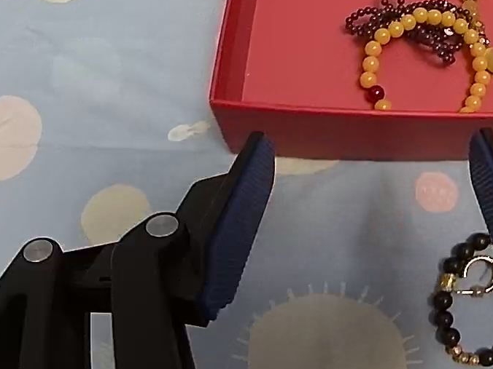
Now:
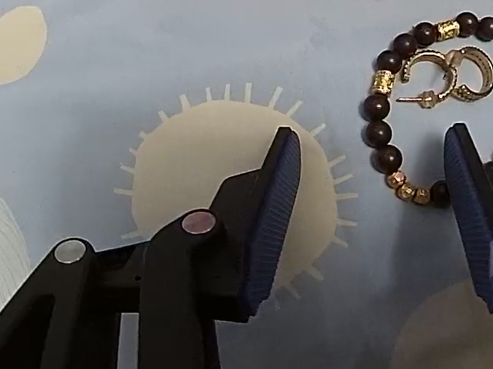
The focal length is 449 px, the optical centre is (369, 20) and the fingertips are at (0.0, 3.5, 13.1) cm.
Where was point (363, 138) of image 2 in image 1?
[430, 320]
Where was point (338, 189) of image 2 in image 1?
[408, 357]
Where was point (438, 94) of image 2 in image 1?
[486, 288]
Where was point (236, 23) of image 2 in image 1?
[330, 230]
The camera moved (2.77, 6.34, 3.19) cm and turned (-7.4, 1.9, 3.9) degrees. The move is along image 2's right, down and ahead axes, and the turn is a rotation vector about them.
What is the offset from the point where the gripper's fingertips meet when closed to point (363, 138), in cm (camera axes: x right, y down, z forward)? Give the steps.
In image 1: (430, 320)
Lens distortion: too large to triangulate
Estimated depth ≈ 13.0 cm
Right of the camera = (x - centre x) · depth / focal length = (363 - 369) · 13.0 / 449 = -0.2 cm
Down from the camera = (y - centre y) · depth / focal length = (138 - 20) · 13.0 / 449 = 3.4 cm
From the fingertips = (right, down, depth) - fingertips = (-0.2, 3.4, 13.0) - (0.0, 3.5, 13.1) = (-0.2, -0.1, -0.1) cm
Between the fingers? yes
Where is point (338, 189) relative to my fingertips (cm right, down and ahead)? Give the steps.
In image 1: (408, 357)
Lens distortion: too large to triangulate
Estimated depth ≈ 12.2 cm
Right of the camera ≈ -0.9 cm
Down from the camera ≈ 4.9 cm
From the fingertips = (right, down, depth) - fingertips = (-0.9, 4.9, 12.2) - (0.0, 3.5, 13.1) = (-0.9, 1.4, -0.9) cm
Between the fingers? maybe
